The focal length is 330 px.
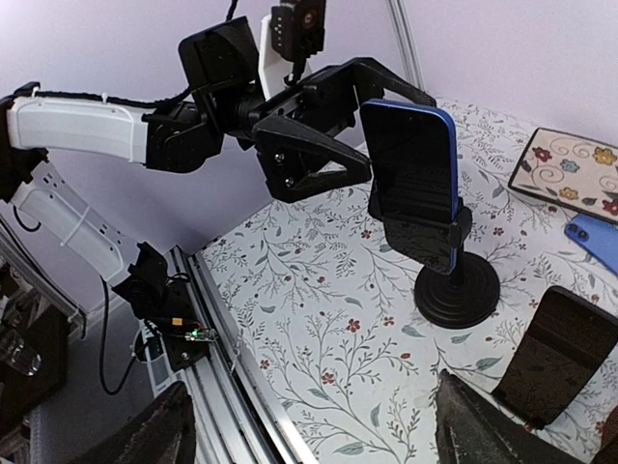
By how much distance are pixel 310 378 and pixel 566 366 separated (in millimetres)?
285

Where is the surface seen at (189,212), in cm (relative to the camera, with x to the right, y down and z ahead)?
(-25.9, -3.9, 67.3)

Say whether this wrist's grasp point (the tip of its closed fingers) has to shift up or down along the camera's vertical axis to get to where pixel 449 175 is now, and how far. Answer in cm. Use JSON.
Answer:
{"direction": "up", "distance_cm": 8.7}

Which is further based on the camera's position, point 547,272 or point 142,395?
point 142,395

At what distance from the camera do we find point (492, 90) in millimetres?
619

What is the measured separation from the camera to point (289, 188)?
23.1 centimetres

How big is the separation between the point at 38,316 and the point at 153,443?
1042mm

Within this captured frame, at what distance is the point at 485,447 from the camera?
6.2cm

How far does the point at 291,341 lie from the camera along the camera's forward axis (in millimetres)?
425

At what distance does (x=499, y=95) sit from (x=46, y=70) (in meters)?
0.91

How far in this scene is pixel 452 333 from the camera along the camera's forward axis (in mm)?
351

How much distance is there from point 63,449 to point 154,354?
0.910ft

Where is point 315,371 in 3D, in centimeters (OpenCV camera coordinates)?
(0.6, 17.4, 38.1)

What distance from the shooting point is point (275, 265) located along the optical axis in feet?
1.78

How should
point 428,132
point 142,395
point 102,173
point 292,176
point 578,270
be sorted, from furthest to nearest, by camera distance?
point 102,173, point 142,395, point 578,270, point 292,176, point 428,132

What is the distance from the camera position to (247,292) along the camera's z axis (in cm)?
51.8

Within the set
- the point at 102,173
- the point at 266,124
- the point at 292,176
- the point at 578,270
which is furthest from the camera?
the point at 102,173

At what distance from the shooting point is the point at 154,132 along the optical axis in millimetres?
289

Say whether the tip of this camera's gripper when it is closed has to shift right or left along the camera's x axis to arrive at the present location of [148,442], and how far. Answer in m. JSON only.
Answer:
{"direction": "left", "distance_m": 0.042}

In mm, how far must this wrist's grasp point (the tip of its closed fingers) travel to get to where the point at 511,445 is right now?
60

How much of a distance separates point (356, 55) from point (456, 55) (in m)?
0.24

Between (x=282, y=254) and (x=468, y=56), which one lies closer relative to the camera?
(x=282, y=254)

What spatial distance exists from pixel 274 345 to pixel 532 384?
32.0 centimetres

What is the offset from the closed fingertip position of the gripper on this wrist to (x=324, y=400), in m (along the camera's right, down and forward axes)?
(0.015, 0.146, 0.255)

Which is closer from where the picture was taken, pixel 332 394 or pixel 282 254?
pixel 332 394

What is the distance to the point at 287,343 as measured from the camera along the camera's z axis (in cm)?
42.4

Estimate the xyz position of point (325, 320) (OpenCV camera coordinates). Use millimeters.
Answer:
(21, 121, 432)
